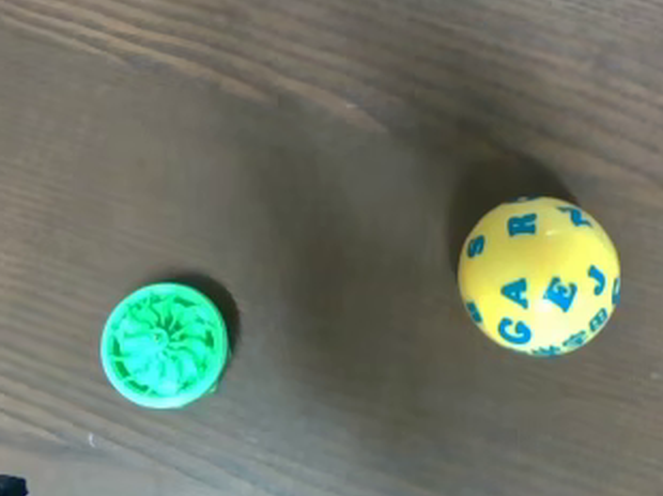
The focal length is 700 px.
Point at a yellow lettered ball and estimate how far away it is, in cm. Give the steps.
Pixel: (540, 272)
Endpoints: (458, 276), (619, 276)
Size in pixels = 619 - 458 = 161 px
True size ≈ 6.2 cm
Depth = focal length · true size / size in pixels = 700 · 6.2 / 161 = 27.0 cm
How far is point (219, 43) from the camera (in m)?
0.349
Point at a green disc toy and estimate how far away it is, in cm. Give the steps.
Pixel: (163, 341)
Endpoints: (101, 345), (227, 345)
Size in pixels = 227 - 101 = 126 px
True size ≈ 5.2 cm
Depth = focal length · true size / size in pixels = 700 · 5.2 / 126 = 28.9 cm
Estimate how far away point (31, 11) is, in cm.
34.9
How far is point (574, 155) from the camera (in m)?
0.342
